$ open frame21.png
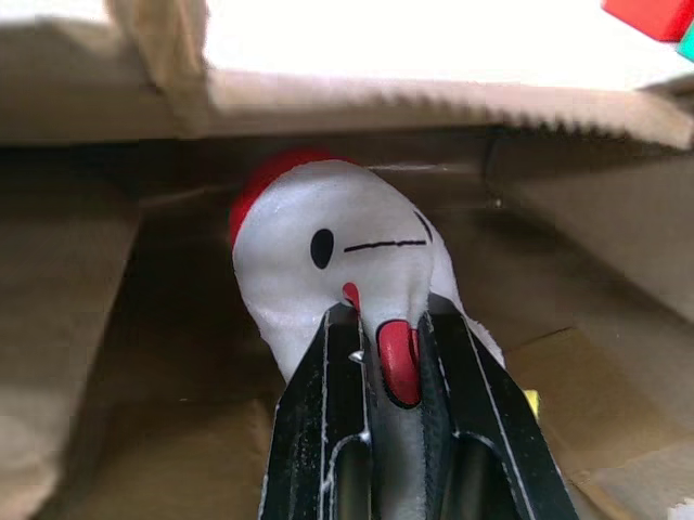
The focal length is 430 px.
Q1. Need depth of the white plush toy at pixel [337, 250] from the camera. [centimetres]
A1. 9.9cm

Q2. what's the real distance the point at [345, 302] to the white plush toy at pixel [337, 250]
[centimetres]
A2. 1.3cm

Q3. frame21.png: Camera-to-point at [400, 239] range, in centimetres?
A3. 9.5cm

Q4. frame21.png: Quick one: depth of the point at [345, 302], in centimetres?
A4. 9.4cm

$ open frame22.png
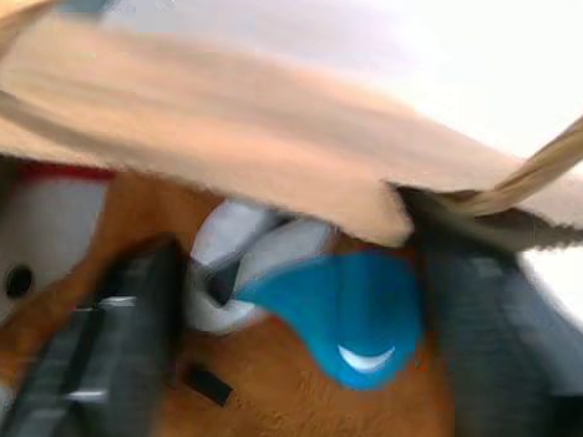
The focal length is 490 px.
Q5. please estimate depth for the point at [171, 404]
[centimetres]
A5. 9.3cm

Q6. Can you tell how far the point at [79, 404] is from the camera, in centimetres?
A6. 6.2cm

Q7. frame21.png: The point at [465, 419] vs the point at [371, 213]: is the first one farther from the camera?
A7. No

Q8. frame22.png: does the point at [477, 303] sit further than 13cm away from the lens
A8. No

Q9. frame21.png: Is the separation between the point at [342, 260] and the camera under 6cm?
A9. No

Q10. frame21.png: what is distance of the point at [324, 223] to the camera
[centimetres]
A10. 10.4cm

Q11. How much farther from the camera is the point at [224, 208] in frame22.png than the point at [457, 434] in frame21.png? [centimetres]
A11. 3.0cm

